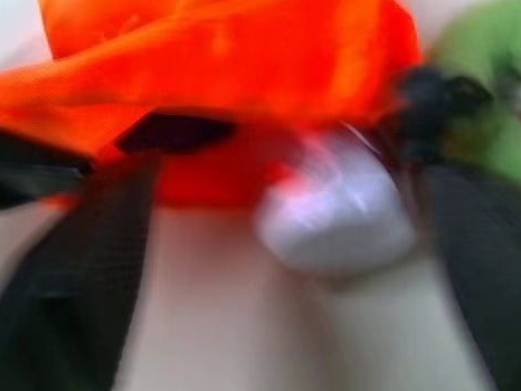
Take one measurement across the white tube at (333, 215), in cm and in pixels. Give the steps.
Real size ≈ 3.2 cm
Edges: (278, 257), (388, 174)
Apparent size = sqrt((388 - 278)^2 + (257 - 174)^2) = 138 px
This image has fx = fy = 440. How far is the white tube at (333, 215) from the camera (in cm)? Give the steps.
Depth = focal length * real size / apparent size = 440 * 3.2 / 138 = 10.2 cm
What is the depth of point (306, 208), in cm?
9.5
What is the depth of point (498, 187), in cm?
7.6
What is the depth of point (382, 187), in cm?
9.4
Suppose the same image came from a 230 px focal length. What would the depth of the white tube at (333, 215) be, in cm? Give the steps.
Depth = focal length * real size / apparent size = 230 * 3.2 / 138 = 5.3 cm
